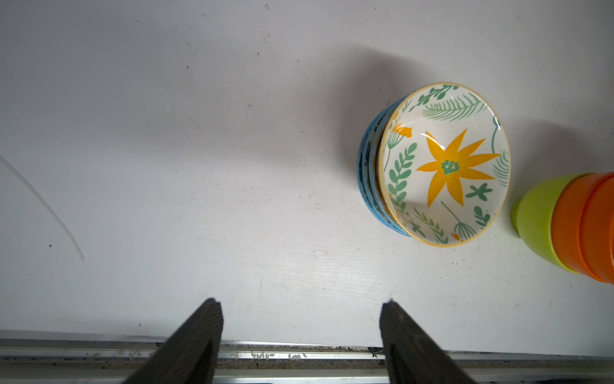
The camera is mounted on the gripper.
TCP move to the floral yellow-flower bowl at [445, 163] (L/R, U/D, F/B): right: 14.2 centimeters; up: 1.2 centimeters; forward: 14.0 centimeters
the lime green bowl at [535, 216] L/R of the fingertips: right
the lime green bowl at [535, 216] distance from lens: 25.8 centimeters
